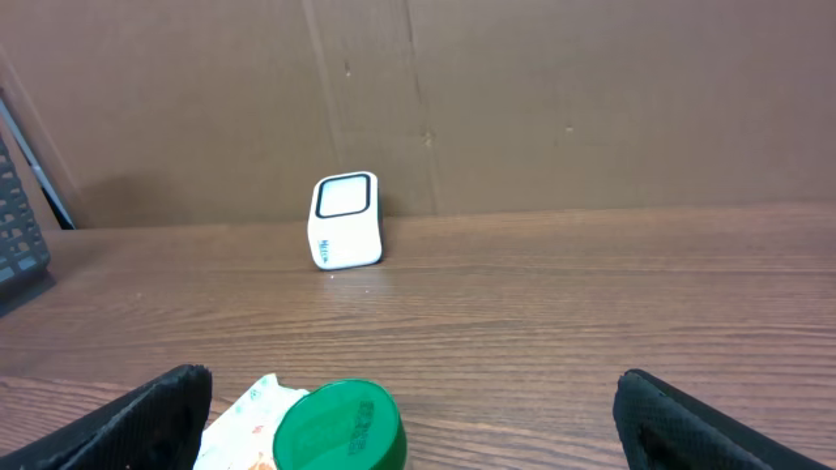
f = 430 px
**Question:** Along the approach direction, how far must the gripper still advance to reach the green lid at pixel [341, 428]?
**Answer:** 8.1 centimeters.

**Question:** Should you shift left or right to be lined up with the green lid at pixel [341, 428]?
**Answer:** Left.

